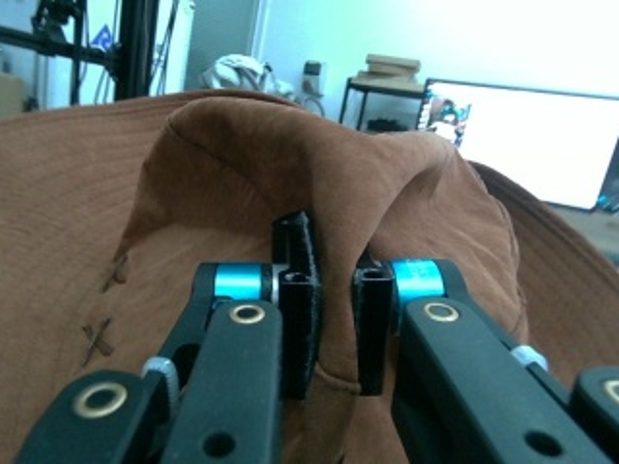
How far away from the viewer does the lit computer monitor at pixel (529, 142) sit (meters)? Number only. 1.50
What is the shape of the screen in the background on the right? Rectangular.
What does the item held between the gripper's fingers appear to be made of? It appears to be made of a soft, suede-like fabric.
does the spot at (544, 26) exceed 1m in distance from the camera Yes
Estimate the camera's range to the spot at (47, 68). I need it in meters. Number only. 1.53
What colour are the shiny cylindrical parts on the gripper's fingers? Bright blue.
